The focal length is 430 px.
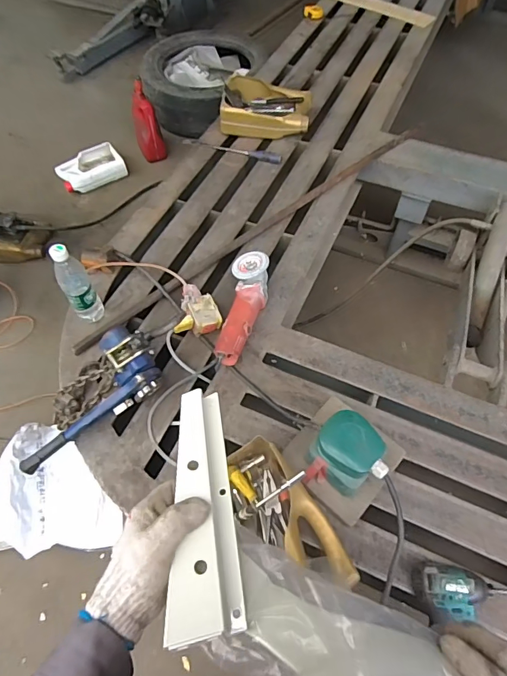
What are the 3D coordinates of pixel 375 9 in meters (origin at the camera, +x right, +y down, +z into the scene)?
(0.559, -1.506, 1.980)

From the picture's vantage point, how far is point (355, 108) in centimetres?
152.6

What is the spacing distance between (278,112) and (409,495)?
4.006ft

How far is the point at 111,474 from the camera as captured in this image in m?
0.859

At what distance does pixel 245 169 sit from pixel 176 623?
1.275m

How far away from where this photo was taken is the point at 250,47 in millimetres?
2447

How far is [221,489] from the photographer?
44.9 centimetres

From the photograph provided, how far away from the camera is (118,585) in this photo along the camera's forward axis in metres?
0.376

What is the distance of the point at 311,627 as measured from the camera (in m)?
0.392

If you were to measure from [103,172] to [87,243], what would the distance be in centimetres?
39.1

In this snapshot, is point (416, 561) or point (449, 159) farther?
point (449, 159)

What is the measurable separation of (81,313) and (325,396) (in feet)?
1.972

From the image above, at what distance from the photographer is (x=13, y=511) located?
1146 mm

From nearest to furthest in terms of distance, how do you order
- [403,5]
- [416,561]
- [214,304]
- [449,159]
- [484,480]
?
[416,561] → [484,480] → [214,304] → [449,159] → [403,5]

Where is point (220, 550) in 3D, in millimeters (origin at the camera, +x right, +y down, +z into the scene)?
(-32, 205, 415)

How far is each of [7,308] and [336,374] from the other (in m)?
1.425

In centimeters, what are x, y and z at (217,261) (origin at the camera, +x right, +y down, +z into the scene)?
(-9.4, -20.2, 114.6)

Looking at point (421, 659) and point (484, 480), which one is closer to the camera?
point (421, 659)

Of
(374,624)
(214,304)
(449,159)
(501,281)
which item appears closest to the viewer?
(374,624)

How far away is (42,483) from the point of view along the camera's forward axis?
47.77 inches

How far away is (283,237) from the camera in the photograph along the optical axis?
1209 millimetres

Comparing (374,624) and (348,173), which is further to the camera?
(348,173)

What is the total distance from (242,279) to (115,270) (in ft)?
1.183
